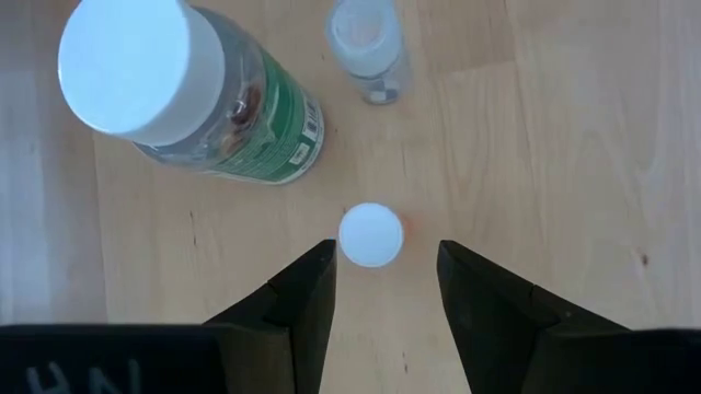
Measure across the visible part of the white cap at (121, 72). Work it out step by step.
Physical size ≈ 5.1 cm
Edge pixels: (58, 72), (223, 72)
Size in the image = 223 - 58 = 165 px
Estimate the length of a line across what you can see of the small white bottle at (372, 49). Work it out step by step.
Physical size ≈ 3.0 cm
Edge pixels: (336, 58), (403, 42)
Size in the image = sqrt((403 - 336)^2 + (58 - 42)^2) = 69 px
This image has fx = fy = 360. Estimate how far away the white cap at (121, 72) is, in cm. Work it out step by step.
Depth = focal length * physical size / size in the image = 360 * 5.1 / 165 = 11.1 cm
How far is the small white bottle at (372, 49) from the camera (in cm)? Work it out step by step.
Depth = focal length * physical size / size in the image = 360 * 3.0 / 69 = 15.7 cm
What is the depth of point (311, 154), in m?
0.198
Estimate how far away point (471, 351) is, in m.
0.080
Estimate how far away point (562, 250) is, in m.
0.185
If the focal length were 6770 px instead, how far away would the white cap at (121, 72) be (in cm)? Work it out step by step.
Depth = focal length * physical size / size in the image = 6770 * 5.1 / 165 = 209.3 cm
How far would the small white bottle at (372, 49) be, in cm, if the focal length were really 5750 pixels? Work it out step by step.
Depth = focal length * physical size / size in the image = 5750 * 3.0 / 69 = 250.0 cm
